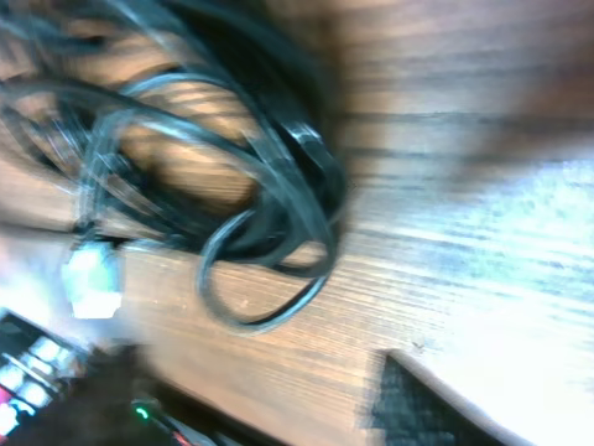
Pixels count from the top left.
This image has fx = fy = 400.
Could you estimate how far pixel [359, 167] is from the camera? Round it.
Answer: 0.10 m
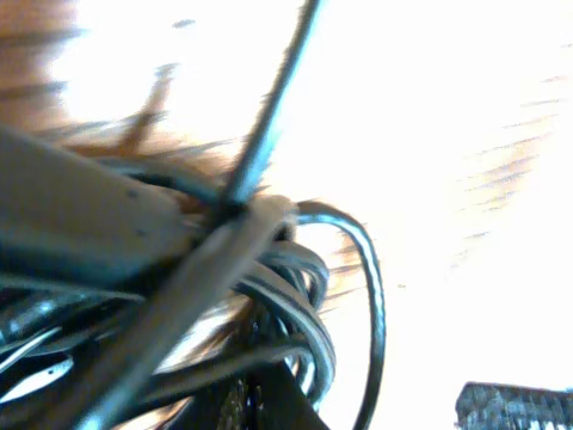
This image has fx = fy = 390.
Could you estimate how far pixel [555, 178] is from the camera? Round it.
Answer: 0.17 m
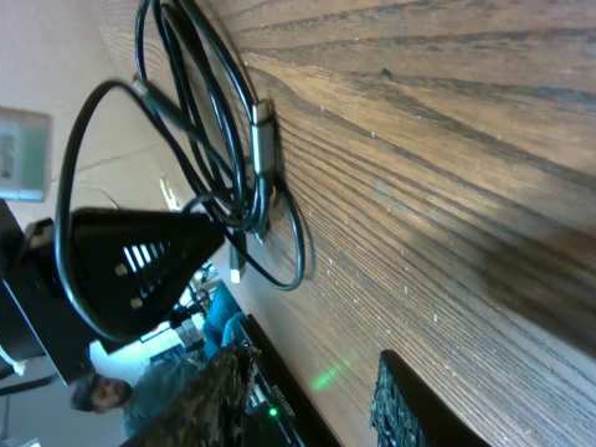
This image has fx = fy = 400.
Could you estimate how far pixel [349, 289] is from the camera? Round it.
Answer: 0.17 m
